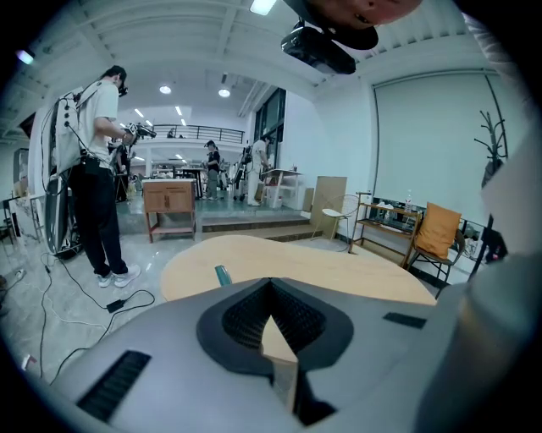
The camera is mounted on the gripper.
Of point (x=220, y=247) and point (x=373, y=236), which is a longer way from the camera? Point (x=373, y=236) is farther.
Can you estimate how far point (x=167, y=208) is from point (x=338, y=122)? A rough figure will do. It comes to 2.8m.
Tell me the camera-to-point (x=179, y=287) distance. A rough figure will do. 0.3m or so.
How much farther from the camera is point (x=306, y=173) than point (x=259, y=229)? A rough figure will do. It's 0.7m deeper.
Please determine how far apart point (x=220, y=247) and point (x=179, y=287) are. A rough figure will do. I get 0.3m.
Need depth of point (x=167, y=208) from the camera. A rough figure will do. The depth is 1.2m.
